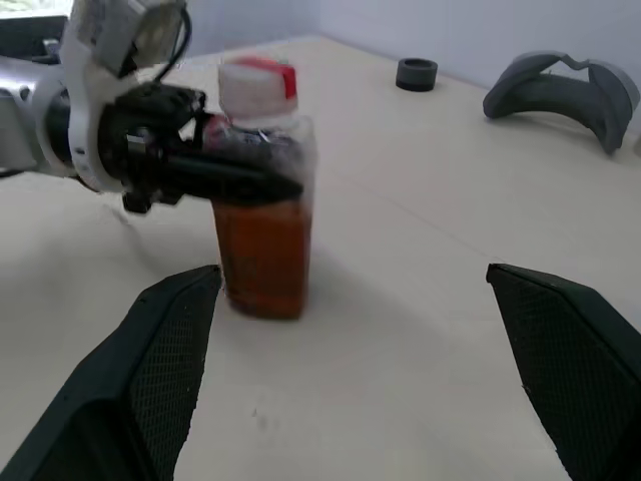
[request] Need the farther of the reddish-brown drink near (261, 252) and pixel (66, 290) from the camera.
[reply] pixel (66, 290)
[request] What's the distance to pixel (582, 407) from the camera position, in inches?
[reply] ~2.7 in
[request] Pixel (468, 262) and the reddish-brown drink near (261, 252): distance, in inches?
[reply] ~7.0 in
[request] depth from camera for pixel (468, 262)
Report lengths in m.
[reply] ~0.320 m
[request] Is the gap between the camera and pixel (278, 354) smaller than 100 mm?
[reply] no
